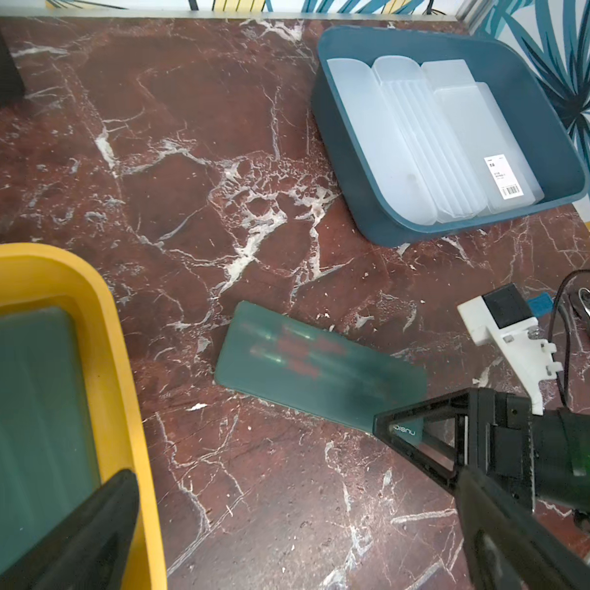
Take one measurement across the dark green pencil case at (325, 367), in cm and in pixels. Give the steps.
Physical span ≈ 7.4 cm
Opposite edges: (309, 413), (337, 334)
Apparent span = √((337 - 309)² + (413 - 334)²) = 84 px
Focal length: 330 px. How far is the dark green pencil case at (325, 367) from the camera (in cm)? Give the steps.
Depth = focal length × physical span / apparent span = 330 × 7.4 / 84 = 29.1 cm
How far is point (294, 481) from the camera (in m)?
0.285
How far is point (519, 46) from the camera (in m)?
0.601
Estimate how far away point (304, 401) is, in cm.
29.3
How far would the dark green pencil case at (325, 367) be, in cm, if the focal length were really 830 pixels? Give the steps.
Depth = focal length × physical span / apparent span = 830 × 7.4 / 84 = 73.1 cm
